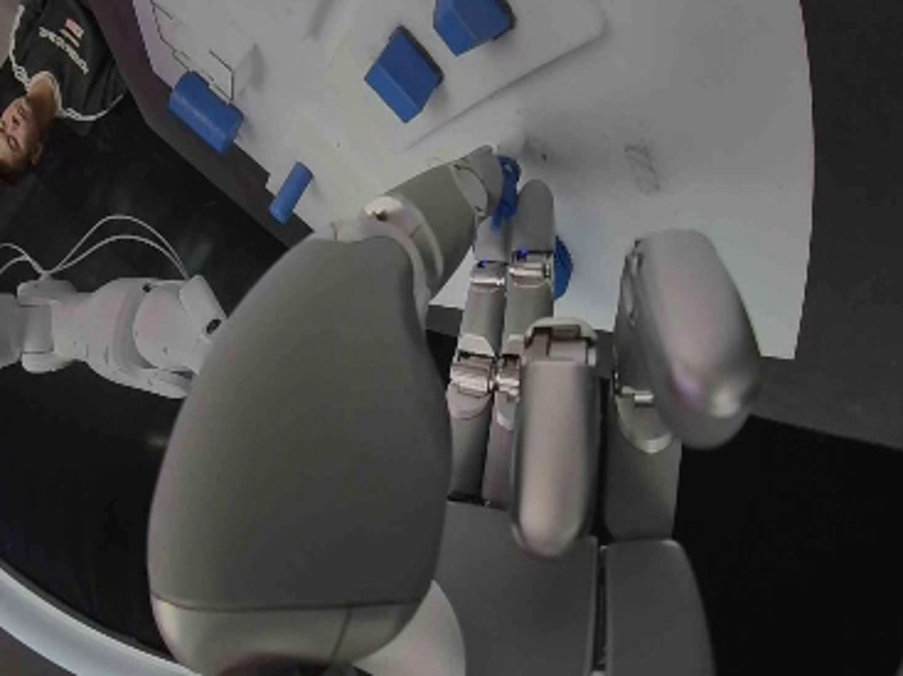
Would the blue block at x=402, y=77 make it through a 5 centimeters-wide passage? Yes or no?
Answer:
Yes.
